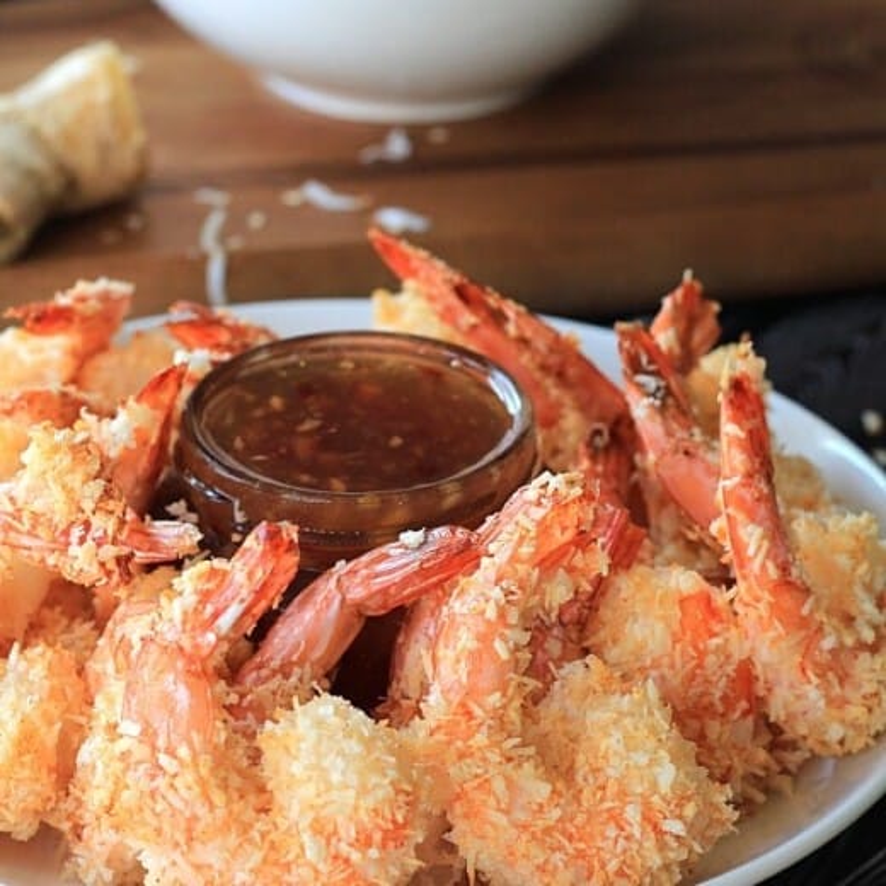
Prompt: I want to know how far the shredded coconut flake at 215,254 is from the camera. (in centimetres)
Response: Roughly 69.1 centimetres

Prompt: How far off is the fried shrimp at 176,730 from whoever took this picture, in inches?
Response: Roughly 17.1 inches

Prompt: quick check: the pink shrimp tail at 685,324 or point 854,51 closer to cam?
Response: The pink shrimp tail at 685,324

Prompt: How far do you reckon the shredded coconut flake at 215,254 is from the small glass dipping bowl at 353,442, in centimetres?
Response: Roughly 19.7 centimetres

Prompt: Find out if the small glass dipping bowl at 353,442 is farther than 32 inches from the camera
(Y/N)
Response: N

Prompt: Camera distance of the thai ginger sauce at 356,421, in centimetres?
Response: Roughly 51.1 centimetres

